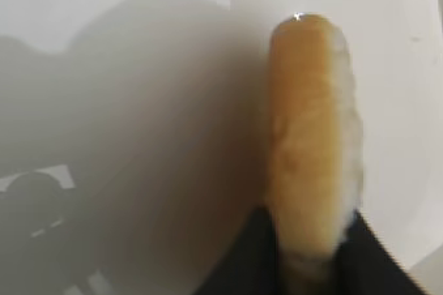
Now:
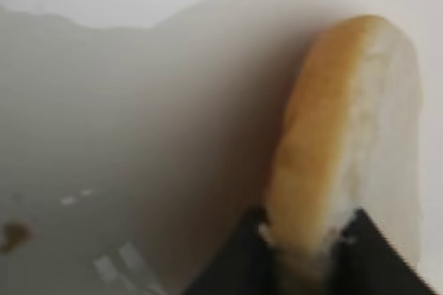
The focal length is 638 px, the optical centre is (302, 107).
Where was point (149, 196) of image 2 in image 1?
[65, 205]
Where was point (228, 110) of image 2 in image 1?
[137, 121]
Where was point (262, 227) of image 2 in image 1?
on the gripper
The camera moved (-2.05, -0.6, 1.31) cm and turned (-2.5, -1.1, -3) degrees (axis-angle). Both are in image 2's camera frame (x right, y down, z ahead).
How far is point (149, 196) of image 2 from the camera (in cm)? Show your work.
Match in image 1: (65, 205)
Lens distortion: small
With the camera's turn undone = (65, 205) rotated by (2.5, 1.1, 3) degrees = (76, 164)
Parallax in x = 76 − 149 = -73 px
Pixels from centre = 76 − 302 = -226 px
Depth = (focal length × move right − pixels from centre × move ahead) / parallax = (638 × (-2.05) − (-226) × 1.31) / (-73) = (-1307.9 − (-296.06)) / (-73) = -1011.84 / (-73) = 13.9 cm
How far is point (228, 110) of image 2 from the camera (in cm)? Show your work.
Match in image 1: (137, 121)
Lens distortion: small
With the camera's turn undone = (137, 121) rotated by (2.5, 1.1, 3) degrees = (150, 85)
Parallax in x = 150 − 228 = -78 px
Pixels from centre = 150 − 302 = -152 px
Depth = (focal length × move right − pixels from centre × move ahead) / parallax = (638 × (-2.05) − (-152) × 1.31) / (-78) = (-1307.9 − (-199.12)) / (-78) = -1108.78 / (-78) = 14.2 cm
